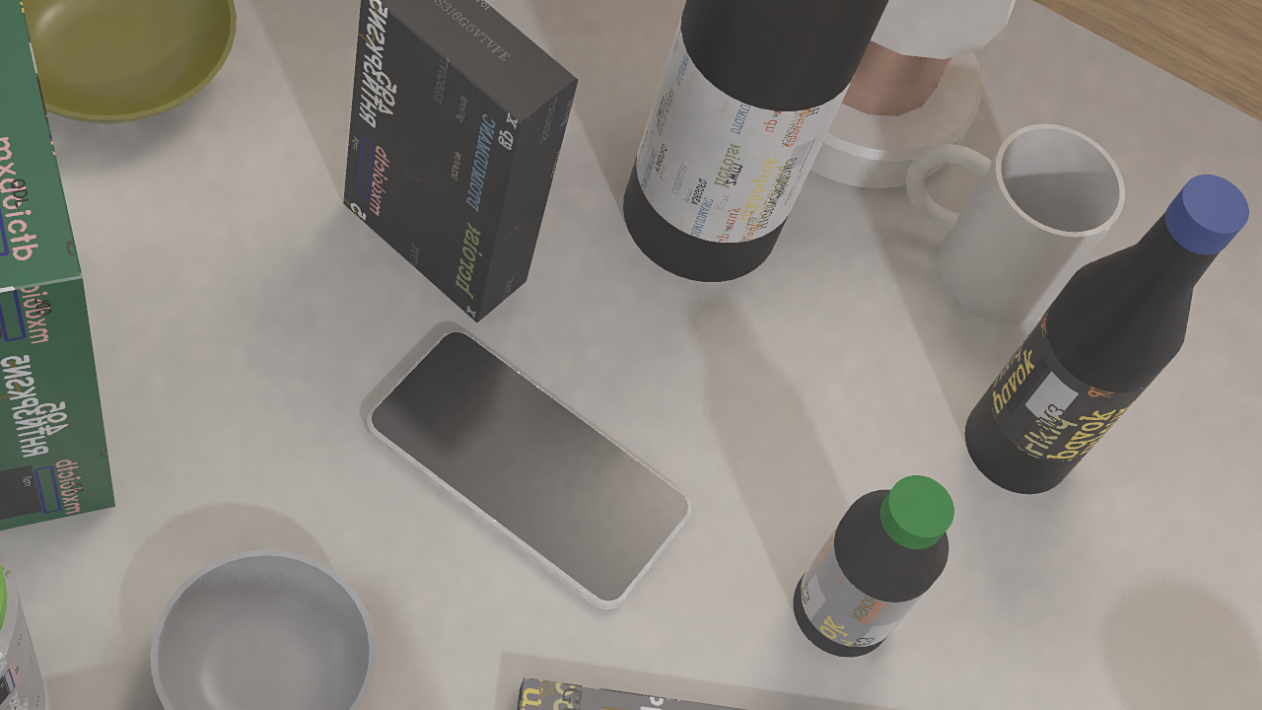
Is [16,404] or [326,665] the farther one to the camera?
[326,665]

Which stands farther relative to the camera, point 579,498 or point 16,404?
point 579,498

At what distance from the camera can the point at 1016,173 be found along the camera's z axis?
1005 mm

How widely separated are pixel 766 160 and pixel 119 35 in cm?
36.6

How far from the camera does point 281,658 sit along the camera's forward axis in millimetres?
844

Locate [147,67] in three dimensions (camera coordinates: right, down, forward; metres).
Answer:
(-0.260, -0.155, 0.988)

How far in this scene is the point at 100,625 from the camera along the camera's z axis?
84.0 centimetres

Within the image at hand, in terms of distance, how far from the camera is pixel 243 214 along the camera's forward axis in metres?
0.959

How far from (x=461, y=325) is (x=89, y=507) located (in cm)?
20.8

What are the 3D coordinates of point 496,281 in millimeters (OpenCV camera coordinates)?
(-68, -37, 929)

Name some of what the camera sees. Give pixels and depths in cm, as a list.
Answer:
- phone (529,468): 90.9 cm
- mug (1003,240): 95.9 cm

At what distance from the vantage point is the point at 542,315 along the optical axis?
96.3cm

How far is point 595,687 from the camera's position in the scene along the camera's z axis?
0.853 m

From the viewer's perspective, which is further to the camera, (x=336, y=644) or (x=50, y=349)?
(x=336, y=644)

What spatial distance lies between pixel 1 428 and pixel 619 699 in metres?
0.300

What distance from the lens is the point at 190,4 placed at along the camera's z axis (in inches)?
39.47

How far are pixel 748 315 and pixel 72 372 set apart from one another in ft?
1.239

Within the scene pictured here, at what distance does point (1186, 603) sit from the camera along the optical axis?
950 mm
